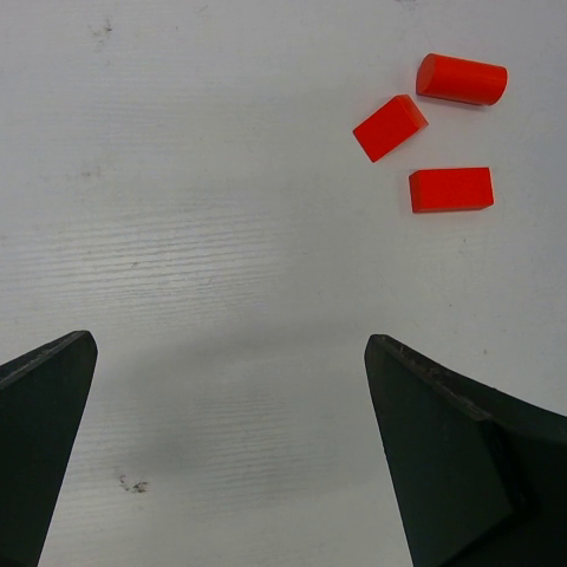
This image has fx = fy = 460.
Jaw opening for the rectangular block near (x=450, y=189)? Reply in plain English.
Around 2.6 centimeters, I'd say.
How far does the rectangular block near (x=450, y=189) extend at its longest? Reply in plain English.
5.3 centimeters.
Estimate the physical length of the small slanted block near (x=390, y=126) from the picture. Reply in plain English.
3.9 centimeters, roughly.
How much does the short cylinder measure along its longest side? Reply in plain English.
Approximately 5.5 centimeters.
Could you tell me whether the small slanted block near (x=390, y=126) would fit into a gap 4 centimeters wide?
Yes
From this vantage point, how far off is the short cylinder? Reply in plain English.
28.4 centimeters, roughly.
